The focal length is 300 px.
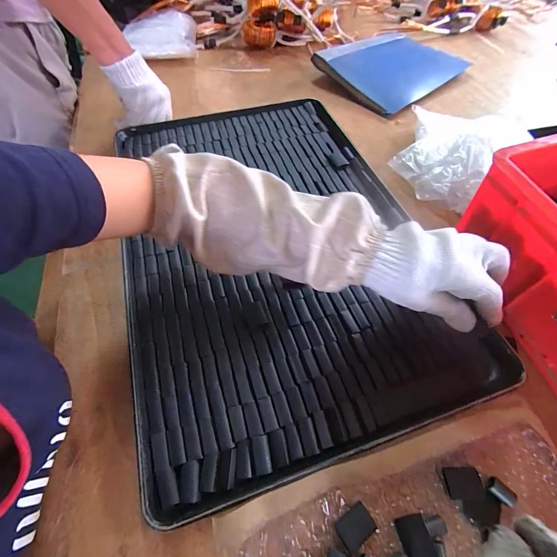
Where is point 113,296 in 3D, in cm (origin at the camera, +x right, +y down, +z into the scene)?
(-21.1, 2.3, 37.8)

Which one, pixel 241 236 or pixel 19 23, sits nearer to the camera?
pixel 241 236

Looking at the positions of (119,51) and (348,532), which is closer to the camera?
(348,532)

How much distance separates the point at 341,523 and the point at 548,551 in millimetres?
167

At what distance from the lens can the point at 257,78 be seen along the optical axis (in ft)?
2.259

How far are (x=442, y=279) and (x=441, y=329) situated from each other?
0.120 meters

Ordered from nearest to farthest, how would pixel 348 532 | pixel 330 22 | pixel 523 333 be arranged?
pixel 348 532, pixel 523 333, pixel 330 22

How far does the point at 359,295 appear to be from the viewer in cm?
36.5

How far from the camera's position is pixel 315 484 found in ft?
0.856

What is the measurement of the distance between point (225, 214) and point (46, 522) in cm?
31.6

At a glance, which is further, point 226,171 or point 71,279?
point 71,279

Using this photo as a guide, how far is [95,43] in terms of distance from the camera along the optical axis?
1.508ft

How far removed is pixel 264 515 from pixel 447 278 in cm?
25.1

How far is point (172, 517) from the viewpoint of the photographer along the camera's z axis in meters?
0.246

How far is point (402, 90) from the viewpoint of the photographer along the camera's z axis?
633 mm

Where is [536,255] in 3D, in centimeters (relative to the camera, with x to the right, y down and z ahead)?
(27.0, -2.4, 31.1)

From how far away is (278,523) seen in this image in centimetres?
25.0

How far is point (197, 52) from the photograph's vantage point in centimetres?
73.6

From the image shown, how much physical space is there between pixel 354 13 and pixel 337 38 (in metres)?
0.182

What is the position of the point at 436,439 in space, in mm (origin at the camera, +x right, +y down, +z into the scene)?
(147, 150, 276)

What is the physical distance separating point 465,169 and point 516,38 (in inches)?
28.25

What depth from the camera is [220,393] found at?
12.07 inches

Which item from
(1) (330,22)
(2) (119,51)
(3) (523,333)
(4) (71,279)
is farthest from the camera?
(1) (330,22)
